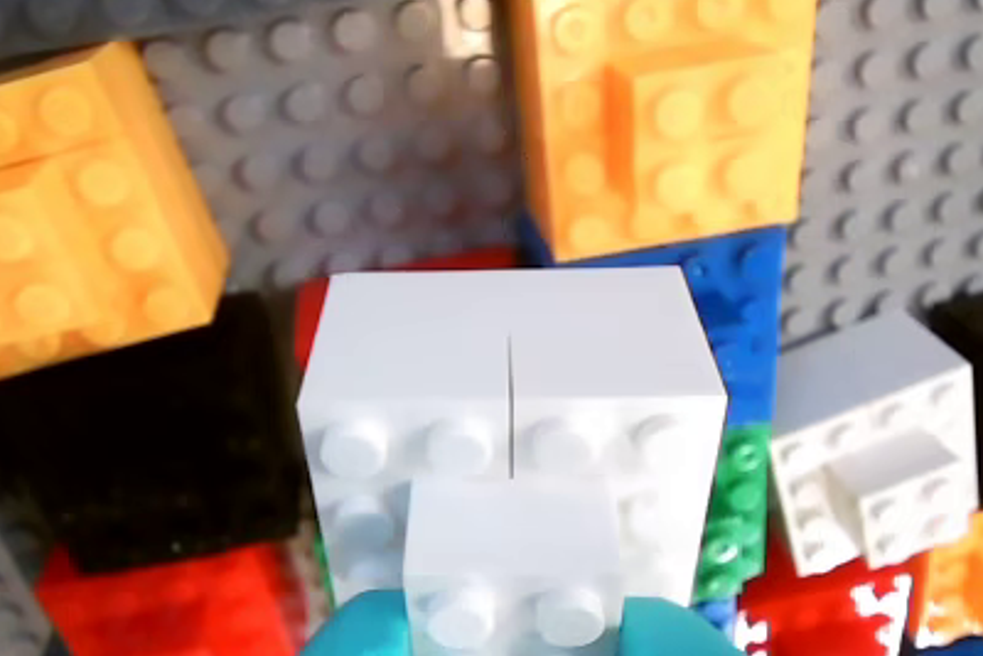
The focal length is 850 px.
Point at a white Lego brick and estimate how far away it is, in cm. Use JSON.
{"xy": [851, 431], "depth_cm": 12.2}
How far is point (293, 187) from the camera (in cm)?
11.2
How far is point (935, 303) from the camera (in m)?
0.138
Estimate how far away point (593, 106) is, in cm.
9.2
